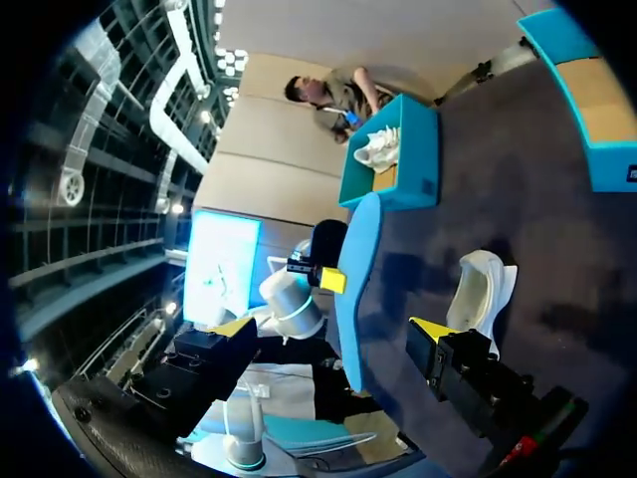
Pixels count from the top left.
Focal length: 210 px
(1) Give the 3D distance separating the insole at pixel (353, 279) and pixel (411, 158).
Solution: About 38.1 cm
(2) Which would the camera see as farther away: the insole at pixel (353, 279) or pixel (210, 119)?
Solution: Pixel (210, 119)
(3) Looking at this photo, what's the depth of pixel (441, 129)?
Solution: About 48.3 cm
